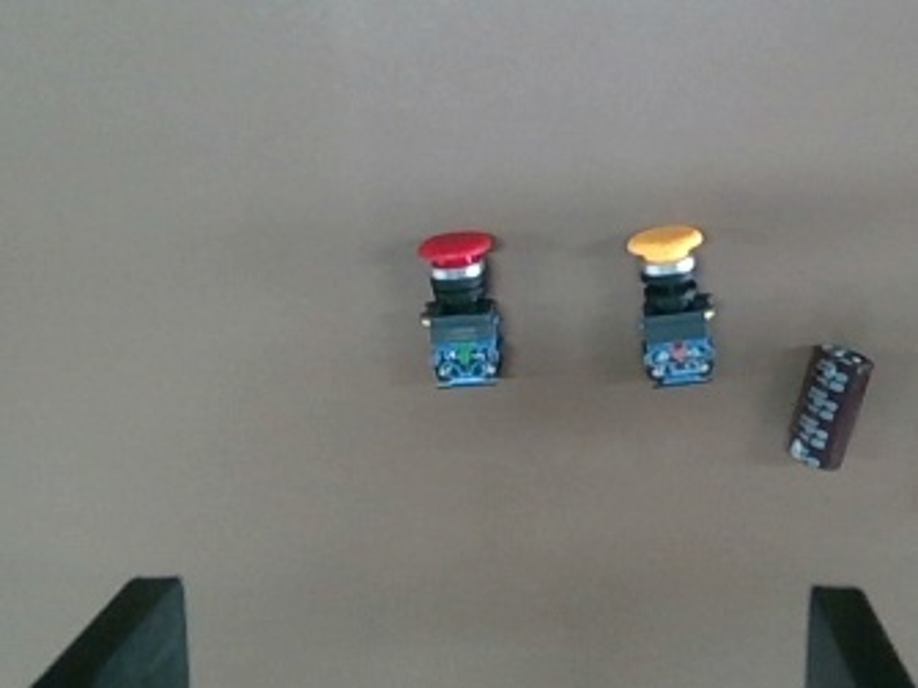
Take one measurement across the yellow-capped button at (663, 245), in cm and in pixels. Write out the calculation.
Actual size ~ 3.7 cm
Endpoints: (628, 245), (700, 245)
Size in the image = 700 - 628 = 72 px
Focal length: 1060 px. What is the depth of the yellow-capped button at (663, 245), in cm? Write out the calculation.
Depth = focal length * actual size / size in the image = 1060 * 3.7 / 72 = 54.5 cm
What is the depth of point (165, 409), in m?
0.596
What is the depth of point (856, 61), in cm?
54.9
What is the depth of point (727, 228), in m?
0.568
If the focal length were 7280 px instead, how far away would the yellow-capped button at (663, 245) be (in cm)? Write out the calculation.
Depth = focal length * actual size / size in the image = 7280 * 3.7 / 72 = 374.1 cm
